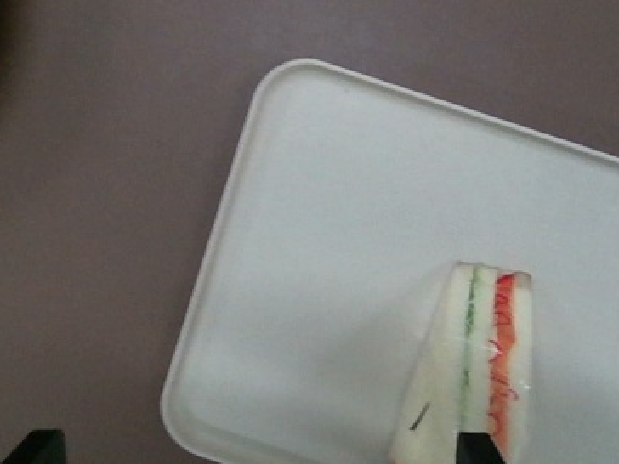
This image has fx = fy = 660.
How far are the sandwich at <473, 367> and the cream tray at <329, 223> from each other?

12.7 centimeters

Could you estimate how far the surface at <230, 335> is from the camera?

43.6 centimeters

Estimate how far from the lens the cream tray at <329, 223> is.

42.3 centimeters

